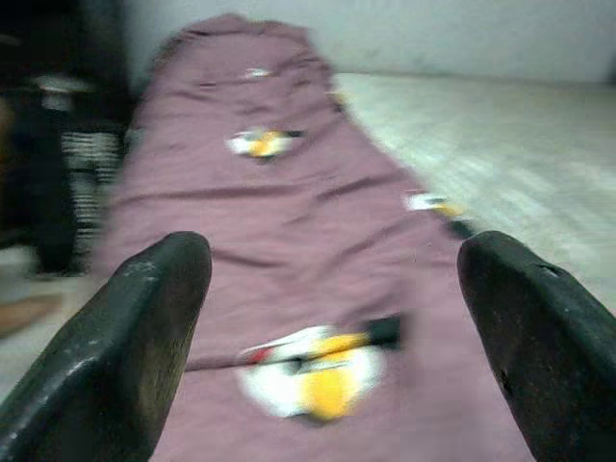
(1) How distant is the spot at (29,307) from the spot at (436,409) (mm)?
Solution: Approximately 895 mm.
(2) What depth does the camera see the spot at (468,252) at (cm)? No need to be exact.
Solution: Approximately 10 cm.
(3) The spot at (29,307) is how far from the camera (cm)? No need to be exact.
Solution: Approximately 82 cm.
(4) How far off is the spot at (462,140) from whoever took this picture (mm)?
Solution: Approximately 855 mm.
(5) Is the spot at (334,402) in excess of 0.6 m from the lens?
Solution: Nope.
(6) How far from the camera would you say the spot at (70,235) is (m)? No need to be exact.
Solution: Approximately 0.92 m.
